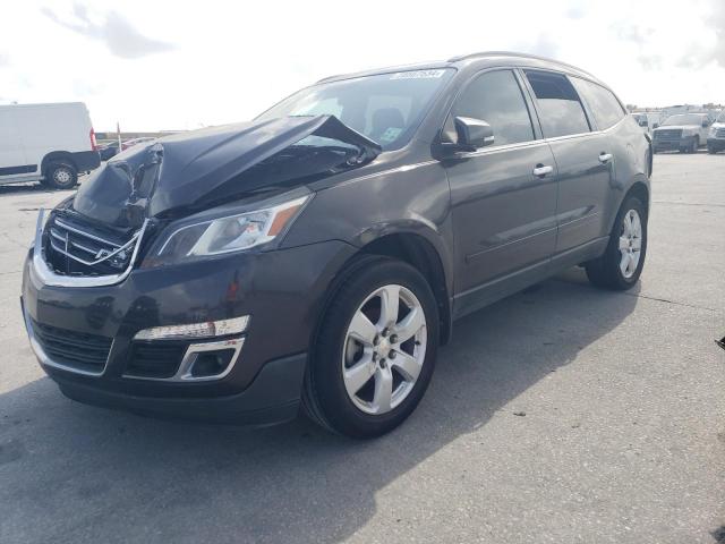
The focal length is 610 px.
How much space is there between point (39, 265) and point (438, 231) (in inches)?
74.0

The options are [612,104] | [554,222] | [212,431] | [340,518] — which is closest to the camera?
[340,518]

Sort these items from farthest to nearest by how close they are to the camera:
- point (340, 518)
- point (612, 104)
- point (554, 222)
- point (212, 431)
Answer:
point (612, 104), point (554, 222), point (212, 431), point (340, 518)

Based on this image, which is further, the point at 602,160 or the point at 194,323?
the point at 602,160

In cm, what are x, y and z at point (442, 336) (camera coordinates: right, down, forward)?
(42, 34, 323)

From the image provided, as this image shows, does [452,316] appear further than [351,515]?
Yes

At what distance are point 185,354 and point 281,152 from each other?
0.98 m

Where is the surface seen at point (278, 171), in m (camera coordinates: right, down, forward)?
(-0.36, -0.43, 2.60)

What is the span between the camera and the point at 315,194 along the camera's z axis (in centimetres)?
249

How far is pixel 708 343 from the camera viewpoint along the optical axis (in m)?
3.72

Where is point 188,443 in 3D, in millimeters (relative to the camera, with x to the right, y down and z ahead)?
(-801, 790, 2807)

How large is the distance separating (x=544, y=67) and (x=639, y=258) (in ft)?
6.09

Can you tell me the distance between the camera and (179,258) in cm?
230

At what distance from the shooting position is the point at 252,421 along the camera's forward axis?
2.40 metres

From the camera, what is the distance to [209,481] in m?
2.51

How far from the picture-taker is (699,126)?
85.6 ft

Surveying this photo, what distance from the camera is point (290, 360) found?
7.86ft

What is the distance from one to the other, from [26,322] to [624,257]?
419 cm

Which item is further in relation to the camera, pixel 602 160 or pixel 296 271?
pixel 602 160

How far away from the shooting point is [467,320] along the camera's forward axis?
172 inches

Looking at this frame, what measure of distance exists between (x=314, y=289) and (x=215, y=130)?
1.23m

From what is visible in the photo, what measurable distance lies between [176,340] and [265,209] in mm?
601

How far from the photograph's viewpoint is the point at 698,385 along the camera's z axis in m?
3.18
